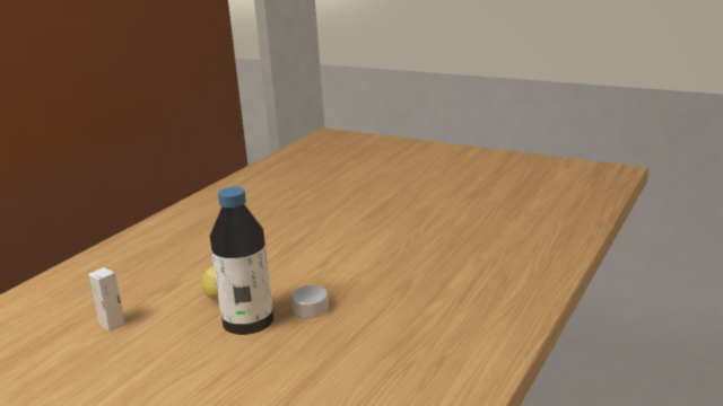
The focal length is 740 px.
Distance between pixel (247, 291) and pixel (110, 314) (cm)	18
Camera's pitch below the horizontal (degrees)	23
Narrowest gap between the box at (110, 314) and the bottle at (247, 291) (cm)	12
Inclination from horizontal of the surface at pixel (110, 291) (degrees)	90
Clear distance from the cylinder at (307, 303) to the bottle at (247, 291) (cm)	2
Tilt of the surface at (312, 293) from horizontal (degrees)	0
